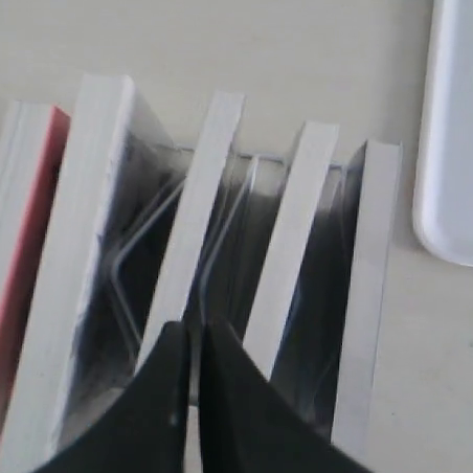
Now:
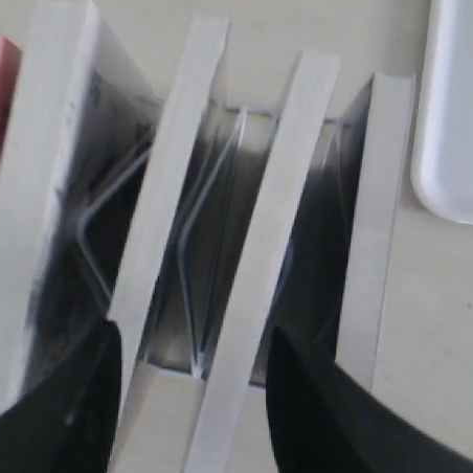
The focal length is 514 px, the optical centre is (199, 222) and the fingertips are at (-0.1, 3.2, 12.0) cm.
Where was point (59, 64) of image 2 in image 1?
[101, 128]
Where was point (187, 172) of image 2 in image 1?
[210, 219]
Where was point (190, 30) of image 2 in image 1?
[212, 104]
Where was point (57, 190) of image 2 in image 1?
[98, 236]
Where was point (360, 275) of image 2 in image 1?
[358, 307]
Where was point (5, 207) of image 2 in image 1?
[55, 252]
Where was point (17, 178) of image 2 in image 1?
[65, 226]
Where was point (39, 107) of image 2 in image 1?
[84, 164]
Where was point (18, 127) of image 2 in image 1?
[66, 182]
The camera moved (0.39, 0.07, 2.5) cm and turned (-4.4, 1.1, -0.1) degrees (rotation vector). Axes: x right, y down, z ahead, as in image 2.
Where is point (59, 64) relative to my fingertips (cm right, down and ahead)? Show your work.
Match in image 1: (101, 128)
Lens distortion: small
With the camera's turn undone = (101, 128) rotated by (4.4, -1.1, 0.1) degrees = (89, 86)
Parallax in x = 89 − 59 = 30 px
Pixels from centre = 89 − 199 = -110 px
Depth = (focal length × move right − pixels from centre × move ahead) / parallax = (514 × 0.39 − (-110) × 2.5) / 30 = (200.46 − (-275)) / 30 = 475.46 / 30 = 15.8 cm
Right of the camera = (x − centre x) × depth / focal length = (59 − 199) × 15.8 / 514 = -4.3 cm
Down from the camera = (y − centre y) × depth / focal length = (64 − 222) × 15.8 / 514 = -4.9 cm
Offset = (right, down, depth) − fingertips = (-4.3, -4.9, 15.8) − (-0.1, 3.2, 12.0) = (-4.2, -8.1, 3.8) cm
Is that point where the fingertips would close? no
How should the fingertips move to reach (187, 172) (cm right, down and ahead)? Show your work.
Match in image 1: (210, 219)
Lens distortion: small
With the camera's turn undone = (210, 219) rotated by (4.4, -1.1, 0.1) degrees = (200, 179)
Parallax in x = 200 − 187 = 13 px
Pixels from centre = 200 − 199 = 1 px
Depth = (focal length × move right − pixels from centre × move ahead) / parallax = (514 × 0.39 − 1 × 2.5) / 13 = (200.46 − 2.5) / 13 = 197.96 / 13 = 15.2 cm
Right of the camera = (x − centre x) × depth / focal length = (187 − 199) × 15.2 / 514 = -0.4 cm
Down from the camera = (y − centre y) × depth / focal length = (172 − 222) × 15.2 / 514 = -1.5 cm
Offset = (right, down, depth) − fingertips = (-0.4, -1.5, 15.2) − (-0.1, 3.2, 12.0) = (-0.3, -4.7, 3.2) cm
Is that point where the fingertips would close? no
